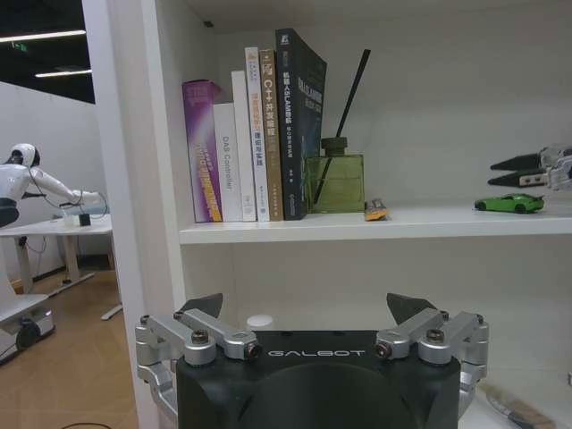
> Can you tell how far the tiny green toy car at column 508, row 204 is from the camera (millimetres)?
462 mm.
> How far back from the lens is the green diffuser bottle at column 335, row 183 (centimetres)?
54.6 cm.
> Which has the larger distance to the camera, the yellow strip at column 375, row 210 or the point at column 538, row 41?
The point at column 538, row 41.
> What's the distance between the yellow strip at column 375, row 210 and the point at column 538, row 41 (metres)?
0.427 m.
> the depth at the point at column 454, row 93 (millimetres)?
618 mm.
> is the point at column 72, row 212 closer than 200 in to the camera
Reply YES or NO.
YES.
